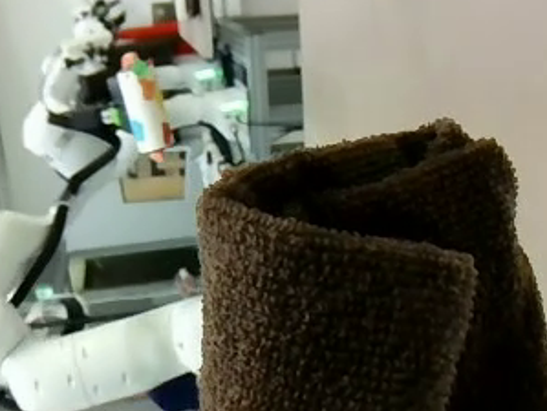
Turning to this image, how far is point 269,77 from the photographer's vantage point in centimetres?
249.7

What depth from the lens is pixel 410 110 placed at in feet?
2.154

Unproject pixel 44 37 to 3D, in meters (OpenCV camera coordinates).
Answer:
(-1.968, -1.502, 5.487)

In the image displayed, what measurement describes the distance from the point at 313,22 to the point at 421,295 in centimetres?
92.2

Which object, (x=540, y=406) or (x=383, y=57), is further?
(x=383, y=57)

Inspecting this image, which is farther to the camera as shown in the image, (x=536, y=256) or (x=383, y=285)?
(x=536, y=256)

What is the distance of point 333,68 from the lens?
2.931 feet

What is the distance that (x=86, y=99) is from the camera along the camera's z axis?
1.016 metres

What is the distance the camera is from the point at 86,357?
2.691ft

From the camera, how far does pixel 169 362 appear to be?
33.52 inches

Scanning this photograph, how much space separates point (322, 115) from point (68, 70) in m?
0.406

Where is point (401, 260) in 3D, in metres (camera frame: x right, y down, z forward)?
(0.016, 0.007, 0.083)

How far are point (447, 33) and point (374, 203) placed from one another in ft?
1.649

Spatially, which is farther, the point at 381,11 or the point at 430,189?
the point at 381,11

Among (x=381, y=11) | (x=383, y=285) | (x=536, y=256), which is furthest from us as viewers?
(x=381, y=11)

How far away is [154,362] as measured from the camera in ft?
2.744

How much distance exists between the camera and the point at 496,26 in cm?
47.4

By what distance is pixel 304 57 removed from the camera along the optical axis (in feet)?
3.350

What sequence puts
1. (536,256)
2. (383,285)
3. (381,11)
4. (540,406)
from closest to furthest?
(383,285) → (540,406) → (536,256) → (381,11)

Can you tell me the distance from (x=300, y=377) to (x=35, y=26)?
5.964m

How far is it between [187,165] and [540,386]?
3.295 m

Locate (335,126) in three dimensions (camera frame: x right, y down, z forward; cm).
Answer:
(8.6, -10.9, 91.9)

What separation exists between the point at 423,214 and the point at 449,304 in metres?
0.019
